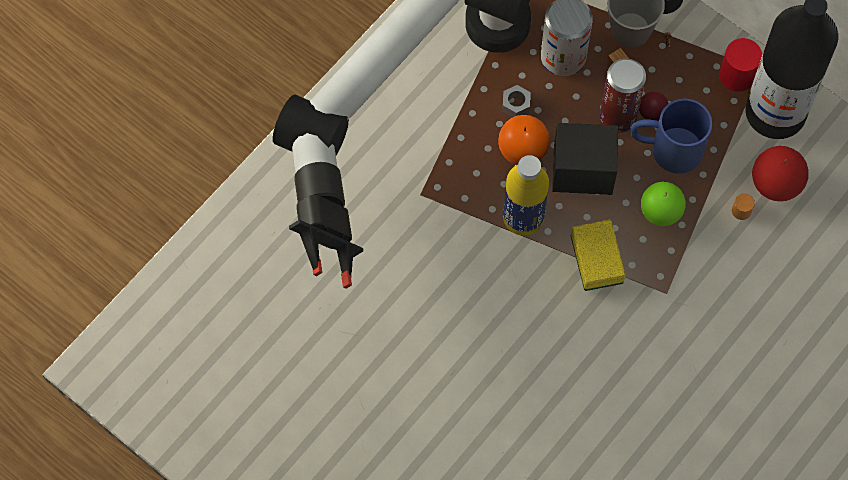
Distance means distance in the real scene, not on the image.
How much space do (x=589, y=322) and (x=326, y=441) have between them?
0.395 meters

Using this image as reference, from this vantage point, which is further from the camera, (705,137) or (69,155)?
(69,155)

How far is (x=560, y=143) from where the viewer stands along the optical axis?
2.713 metres

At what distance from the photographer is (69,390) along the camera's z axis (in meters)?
2.666

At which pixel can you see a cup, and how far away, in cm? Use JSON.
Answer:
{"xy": [634, 20], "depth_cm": 287.0}

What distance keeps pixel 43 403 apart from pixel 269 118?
2.209 feet

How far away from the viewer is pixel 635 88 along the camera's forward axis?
2.685m

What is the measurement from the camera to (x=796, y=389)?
266.5 cm

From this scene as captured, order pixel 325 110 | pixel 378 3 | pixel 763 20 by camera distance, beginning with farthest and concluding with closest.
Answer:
1. pixel 378 3
2. pixel 763 20
3. pixel 325 110

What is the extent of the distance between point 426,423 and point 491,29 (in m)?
0.585

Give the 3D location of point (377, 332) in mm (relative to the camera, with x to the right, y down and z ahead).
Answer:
(-64, 126, 2696)

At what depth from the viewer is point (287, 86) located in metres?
3.707

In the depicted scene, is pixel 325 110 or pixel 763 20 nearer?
pixel 325 110

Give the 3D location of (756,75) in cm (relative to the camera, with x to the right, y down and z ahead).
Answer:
(45.9, -22.7, 272.6)

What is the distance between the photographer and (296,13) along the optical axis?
3.766 meters

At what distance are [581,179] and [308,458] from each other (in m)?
0.536

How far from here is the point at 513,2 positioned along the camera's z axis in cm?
274.1

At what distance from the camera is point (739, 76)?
2.788 m

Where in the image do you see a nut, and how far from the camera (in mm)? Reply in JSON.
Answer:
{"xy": [519, 94], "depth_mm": 2818}
